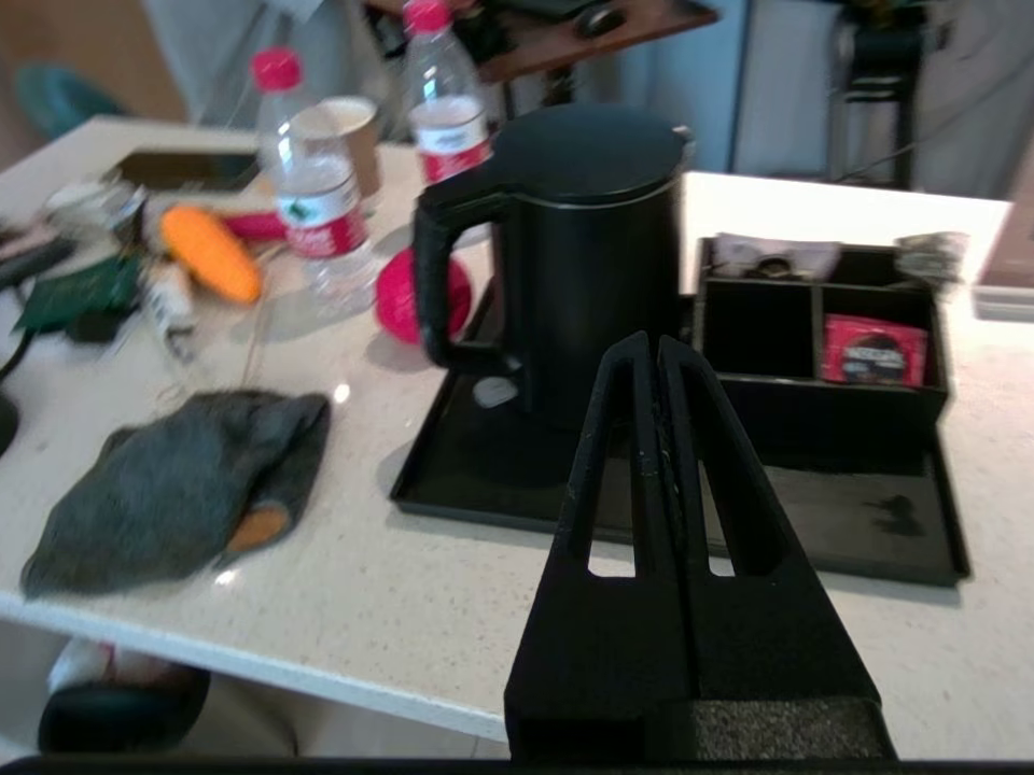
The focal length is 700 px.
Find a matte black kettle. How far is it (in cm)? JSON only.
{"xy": [575, 186], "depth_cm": 38.0}
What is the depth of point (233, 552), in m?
0.442
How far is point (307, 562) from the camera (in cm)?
44.1
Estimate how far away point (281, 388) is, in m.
0.548
